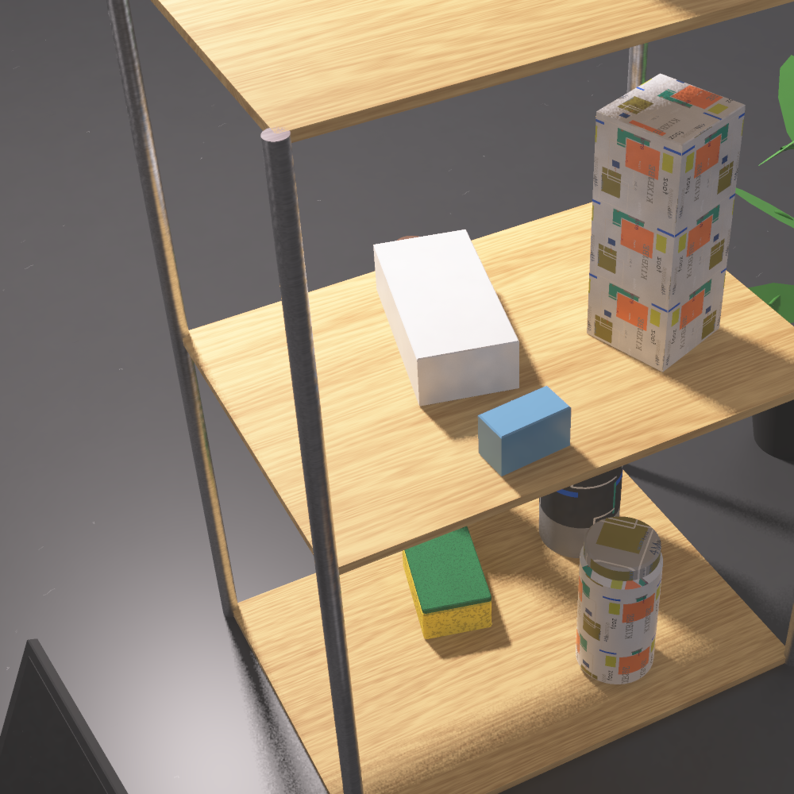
**Question:** The block at [524, 430] — depth? Answer in a sentence.
**Answer:** The block at [524, 430] sits about 0.96 metres away.

**Question:** How far do you reckon the jar at [618, 599] is from the block at [524, 430]? Tell me briefly.
**Answer:** About 0.26 metres, straight-line.

**Question:** What's the camera's distance to pixel [301, 764]? Tell me briefly.
**Answer:** About 1.19 metres from the camera.

**Question:** Compare the depth of pixel [680, 529] and the jar at [618, 599]. Which is farther? Answer in a sentence.
**Answer:** That's pixel [680, 529].

